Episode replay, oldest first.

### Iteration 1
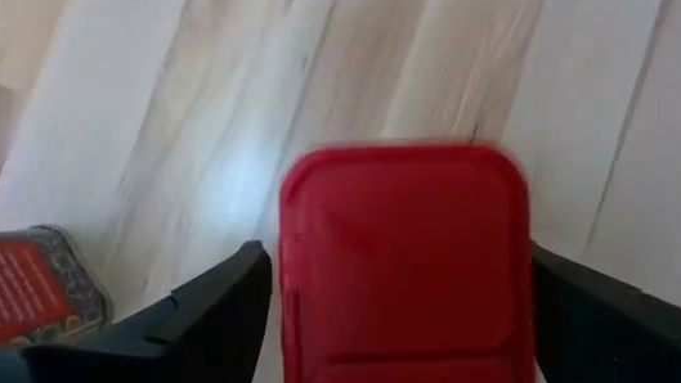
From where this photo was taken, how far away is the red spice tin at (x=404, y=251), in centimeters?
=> 8.3 centimetres
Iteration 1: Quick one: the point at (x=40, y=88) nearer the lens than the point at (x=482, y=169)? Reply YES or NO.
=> NO
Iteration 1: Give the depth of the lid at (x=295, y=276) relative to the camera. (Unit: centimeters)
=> 8.4 centimetres

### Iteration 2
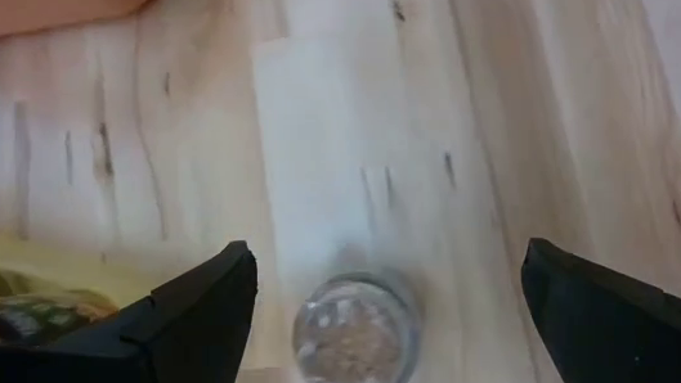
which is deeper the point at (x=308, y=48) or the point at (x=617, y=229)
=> The point at (x=308, y=48)
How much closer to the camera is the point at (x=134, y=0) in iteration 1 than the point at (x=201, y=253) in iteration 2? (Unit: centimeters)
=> 2.6 centimetres
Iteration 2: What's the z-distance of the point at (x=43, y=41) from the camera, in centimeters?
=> 21.7 centimetres
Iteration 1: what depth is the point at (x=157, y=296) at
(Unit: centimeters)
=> 15.8 centimetres
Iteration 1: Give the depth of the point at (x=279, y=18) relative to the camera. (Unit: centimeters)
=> 16.3 centimetres
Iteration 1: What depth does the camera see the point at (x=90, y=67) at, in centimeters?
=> 16.2 centimetres
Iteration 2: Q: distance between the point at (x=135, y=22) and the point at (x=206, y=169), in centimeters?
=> 8.6 centimetres
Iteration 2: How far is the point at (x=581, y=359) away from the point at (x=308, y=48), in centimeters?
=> 16.2 centimetres
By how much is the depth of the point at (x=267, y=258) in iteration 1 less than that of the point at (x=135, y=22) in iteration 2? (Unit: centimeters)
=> 11.1 centimetres
